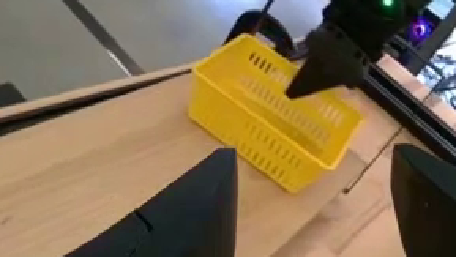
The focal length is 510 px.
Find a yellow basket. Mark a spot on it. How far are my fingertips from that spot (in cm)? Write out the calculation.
Where the fingertips would meet: pixel (314, 170), depth ≈ 11.0 cm
Yellow basket: pixel (267, 128), depth ≈ 46.6 cm
Forward = object depth - fingertip depth = 46.6 - 11.0 = 35.6 cm
Right of the fingertips ≈ -1.0 cm
Down from the fingertips ≈ 2.4 cm
Total distance = sqrt(forward^2 + right^2 + down^2) = sqrt(35.6^2 + (-1.0)^2 + 2.4^2) = 35.7 cm
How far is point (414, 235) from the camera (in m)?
0.093
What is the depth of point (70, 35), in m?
2.000
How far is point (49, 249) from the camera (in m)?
0.336
